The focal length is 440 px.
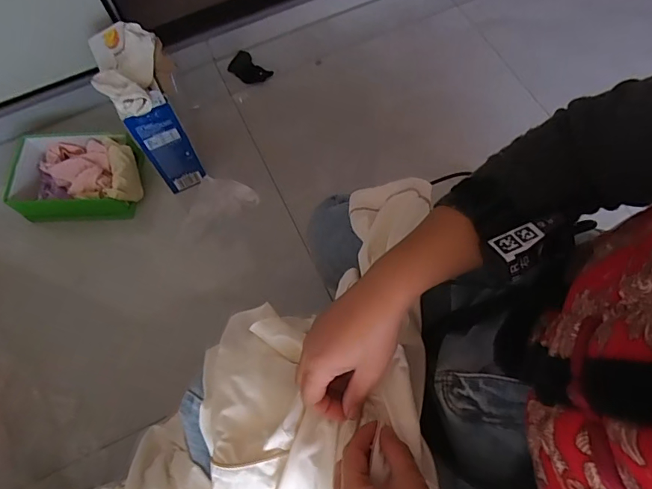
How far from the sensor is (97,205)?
122.0 cm

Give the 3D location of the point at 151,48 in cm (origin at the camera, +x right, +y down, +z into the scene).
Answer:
(-40.8, -45.7, 103.6)

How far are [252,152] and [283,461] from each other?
115.5 cm

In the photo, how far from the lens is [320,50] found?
1.487m

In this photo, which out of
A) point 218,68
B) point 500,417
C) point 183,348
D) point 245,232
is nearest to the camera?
point 500,417

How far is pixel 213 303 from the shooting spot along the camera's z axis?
3.862 feet

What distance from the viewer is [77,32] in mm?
1175

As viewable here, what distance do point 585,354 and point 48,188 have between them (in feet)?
4.600

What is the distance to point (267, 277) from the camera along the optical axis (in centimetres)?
122.8

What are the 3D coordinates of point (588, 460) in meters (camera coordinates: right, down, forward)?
(0.129, 0.107, 0.218)

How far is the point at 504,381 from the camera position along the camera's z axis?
358 millimetres

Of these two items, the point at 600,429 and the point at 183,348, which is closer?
the point at 600,429

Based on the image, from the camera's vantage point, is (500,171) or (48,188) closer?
(500,171)

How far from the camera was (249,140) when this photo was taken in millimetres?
1420

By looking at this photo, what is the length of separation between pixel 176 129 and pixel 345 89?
26.11 inches

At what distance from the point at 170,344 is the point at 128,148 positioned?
1.781 ft

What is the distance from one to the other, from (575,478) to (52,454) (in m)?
1.134

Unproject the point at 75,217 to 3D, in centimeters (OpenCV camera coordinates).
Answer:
(-71.3, -7.5, 126.1)

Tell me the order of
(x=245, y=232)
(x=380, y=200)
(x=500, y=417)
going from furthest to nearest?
(x=245, y=232), (x=380, y=200), (x=500, y=417)

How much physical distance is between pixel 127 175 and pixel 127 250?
298mm

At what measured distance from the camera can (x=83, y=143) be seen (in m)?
1.279

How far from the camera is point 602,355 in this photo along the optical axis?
217 millimetres

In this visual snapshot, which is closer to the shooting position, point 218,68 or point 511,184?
point 511,184
